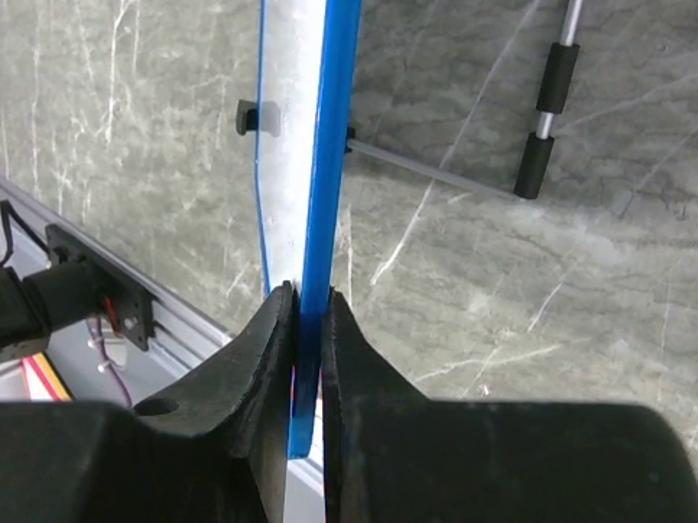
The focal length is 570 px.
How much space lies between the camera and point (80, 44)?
45.6 centimetres

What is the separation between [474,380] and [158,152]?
0.953 feet

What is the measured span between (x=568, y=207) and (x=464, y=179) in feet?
0.154

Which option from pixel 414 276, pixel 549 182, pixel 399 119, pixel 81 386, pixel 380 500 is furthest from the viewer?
pixel 81 386

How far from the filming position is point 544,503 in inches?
1.22

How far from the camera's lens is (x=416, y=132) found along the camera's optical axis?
10.74 inches

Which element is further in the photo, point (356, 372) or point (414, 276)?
point (414, 276)

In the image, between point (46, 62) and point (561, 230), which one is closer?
point (561, 230)

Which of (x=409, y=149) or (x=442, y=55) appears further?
(x=409, y=149)

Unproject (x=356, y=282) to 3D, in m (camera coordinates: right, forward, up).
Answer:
(0.004, 0.337, -0.012)

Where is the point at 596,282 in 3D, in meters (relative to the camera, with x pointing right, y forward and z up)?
(0.104, 0.242, -0.009)

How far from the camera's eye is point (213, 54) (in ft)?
1.152

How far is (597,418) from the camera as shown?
34 mm

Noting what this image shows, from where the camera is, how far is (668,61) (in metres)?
0.196

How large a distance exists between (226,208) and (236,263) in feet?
0.138

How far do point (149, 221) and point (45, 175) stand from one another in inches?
8.25

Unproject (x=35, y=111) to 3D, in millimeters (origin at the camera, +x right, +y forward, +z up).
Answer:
(-323, 564, 154)

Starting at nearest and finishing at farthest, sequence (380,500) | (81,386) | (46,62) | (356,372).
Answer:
(380,500)
(356,372)
(46,62)
(81,386)

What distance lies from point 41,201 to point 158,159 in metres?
0.285

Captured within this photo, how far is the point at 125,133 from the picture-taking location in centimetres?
45.6

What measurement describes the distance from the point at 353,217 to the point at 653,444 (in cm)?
28.9

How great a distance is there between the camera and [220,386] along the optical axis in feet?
0.271

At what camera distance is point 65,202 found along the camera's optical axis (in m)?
0.588
